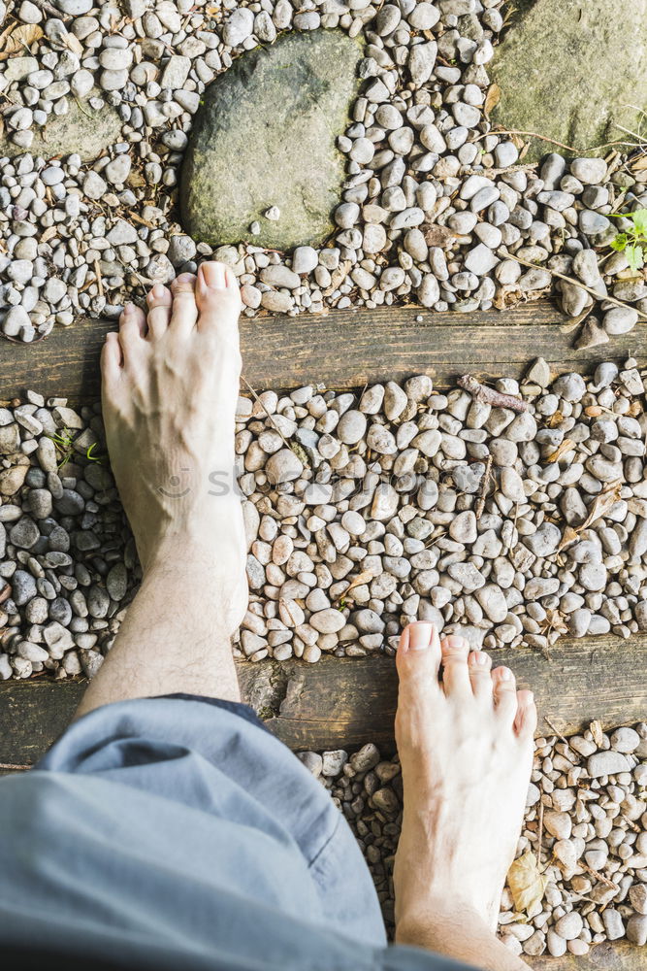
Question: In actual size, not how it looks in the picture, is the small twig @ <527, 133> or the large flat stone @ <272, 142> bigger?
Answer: large flat stone

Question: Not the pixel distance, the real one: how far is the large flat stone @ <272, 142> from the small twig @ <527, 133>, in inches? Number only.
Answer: 8.0

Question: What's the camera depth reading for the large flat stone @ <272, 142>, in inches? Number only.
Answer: 32.9

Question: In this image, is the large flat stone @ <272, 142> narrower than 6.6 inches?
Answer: yep

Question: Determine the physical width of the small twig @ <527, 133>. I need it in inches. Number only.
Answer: 0.1

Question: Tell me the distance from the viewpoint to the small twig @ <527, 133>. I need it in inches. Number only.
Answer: 33.7

